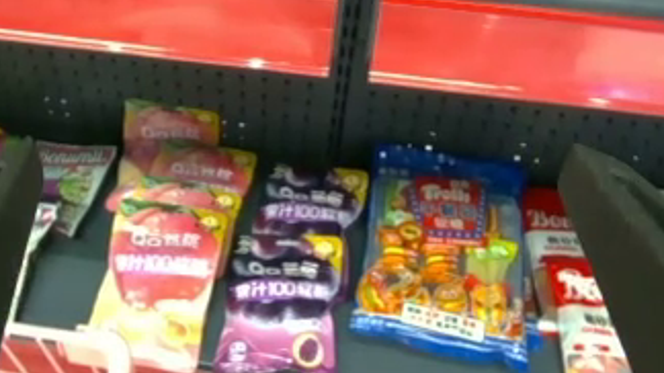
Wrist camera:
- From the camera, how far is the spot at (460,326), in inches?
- Approx. 24.6 in.
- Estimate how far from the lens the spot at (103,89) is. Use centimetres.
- Approx. 74.0 cm.
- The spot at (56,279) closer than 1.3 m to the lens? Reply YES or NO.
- YES.
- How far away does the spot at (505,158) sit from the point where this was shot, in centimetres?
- Approx. 77.4 cm.
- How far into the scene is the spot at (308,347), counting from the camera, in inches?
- Approx. 24.1 in.
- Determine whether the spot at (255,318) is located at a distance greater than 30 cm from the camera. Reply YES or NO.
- YES.
